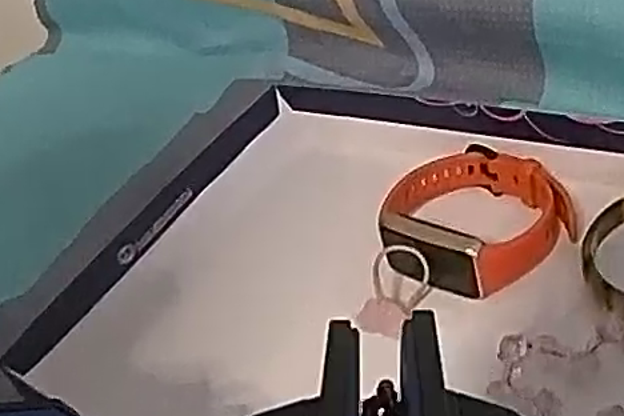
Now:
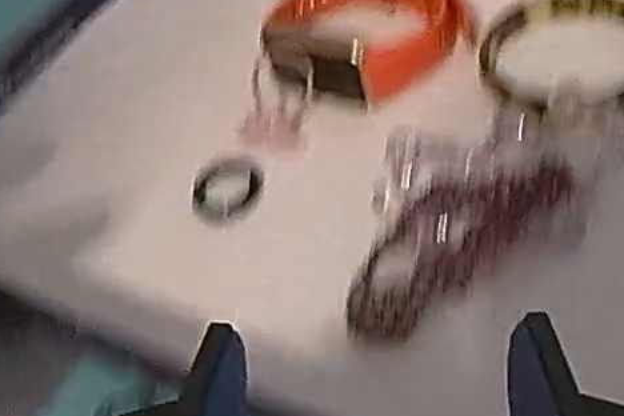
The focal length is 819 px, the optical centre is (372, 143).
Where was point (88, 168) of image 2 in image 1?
[209, 332]
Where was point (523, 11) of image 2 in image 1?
[622, 205]
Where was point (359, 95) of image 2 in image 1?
[471, 288]
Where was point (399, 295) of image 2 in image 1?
out of view
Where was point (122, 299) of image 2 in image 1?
out of view
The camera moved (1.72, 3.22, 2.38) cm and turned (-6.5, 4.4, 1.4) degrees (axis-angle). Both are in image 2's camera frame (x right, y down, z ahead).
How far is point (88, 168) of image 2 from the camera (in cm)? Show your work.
Match in image 1: (209, 332)
Lens distortion: too large to triangulate
Depth ≈ 27.9 cm
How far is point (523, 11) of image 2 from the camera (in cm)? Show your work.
Match in image 1: (622, 205)
Lens distortion: too large to triangulate
Depth ≈ 27.3 cm
